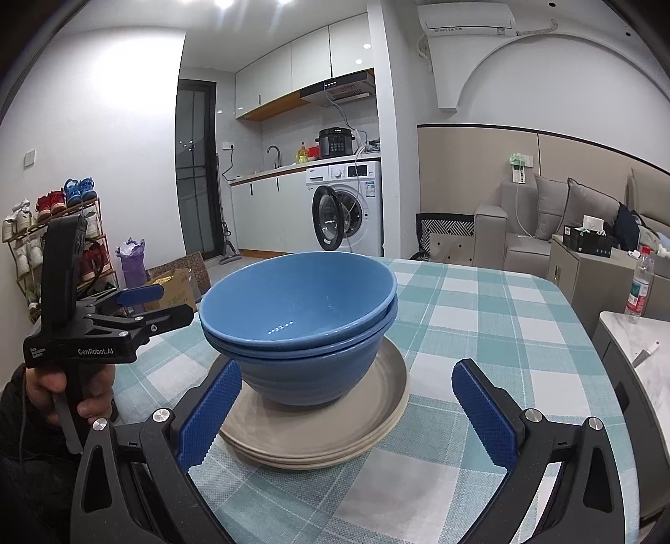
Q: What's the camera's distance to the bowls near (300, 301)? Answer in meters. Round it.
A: 0.28 meters
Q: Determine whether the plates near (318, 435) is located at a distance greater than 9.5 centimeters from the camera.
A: yep
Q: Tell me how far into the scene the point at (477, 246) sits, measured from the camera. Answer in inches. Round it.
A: 50 inches
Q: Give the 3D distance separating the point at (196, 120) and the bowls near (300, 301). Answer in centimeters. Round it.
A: 291 centimeters
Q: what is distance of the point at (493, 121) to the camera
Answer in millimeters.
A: 1493 millimeters
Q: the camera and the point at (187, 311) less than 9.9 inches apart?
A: yep
